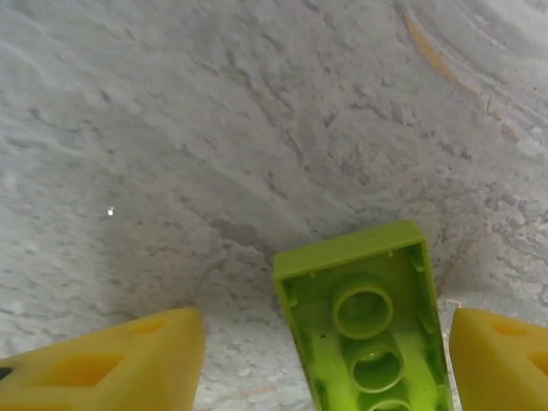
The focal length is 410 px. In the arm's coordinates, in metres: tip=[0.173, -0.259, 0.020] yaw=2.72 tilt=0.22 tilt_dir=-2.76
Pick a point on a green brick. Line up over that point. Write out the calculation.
Green brick: pixel (363, 334)
Where the gripper would land: (326, 331)
Gap right in the image ≈ 0.007 m
Gap up in the image ≈ 0.004 m
Image right, in the arm's axes = (cos(yaw), sin(yaw)) = (cos(2.72), sin(2.72)) = (-0.912, 0.409)
Image up, in the arm's axes = (-sin(yaw), cos(yaw)) = (-0.409, -0.912)
Move = gap right × image right + gap up × image up = 0.007 × (-0.912, 0.409) + 0.004 × (-0.409, -0.912) = (-0.008, -0.001) m
Target = tip + move = (0.173, -0.259) + (-0.008, -0.001) = (0.165, -0.260) m
Length of the move = √((-0.008)² + (-0.001)²) = 0.008 m
Lined up before moving (within 0.02 m)? 0.008 < 0.02, so yes
